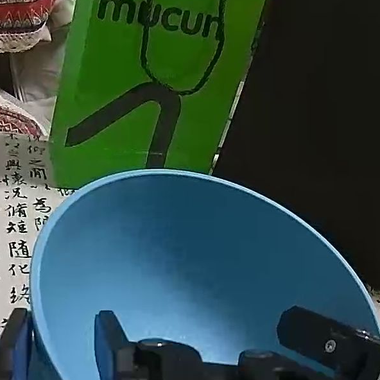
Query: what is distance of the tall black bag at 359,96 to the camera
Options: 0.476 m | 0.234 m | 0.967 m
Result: 0.476 m
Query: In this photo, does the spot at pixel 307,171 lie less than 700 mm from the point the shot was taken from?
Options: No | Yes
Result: Yes
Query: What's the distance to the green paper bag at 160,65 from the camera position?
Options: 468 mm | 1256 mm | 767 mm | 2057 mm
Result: 468 mm
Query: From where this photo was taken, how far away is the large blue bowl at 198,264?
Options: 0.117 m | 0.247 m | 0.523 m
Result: 0.247 m
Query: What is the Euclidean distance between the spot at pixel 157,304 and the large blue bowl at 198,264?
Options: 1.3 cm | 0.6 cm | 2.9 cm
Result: 2.9 cm
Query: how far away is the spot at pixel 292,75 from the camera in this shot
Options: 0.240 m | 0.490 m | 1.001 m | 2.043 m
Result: 0.490 m
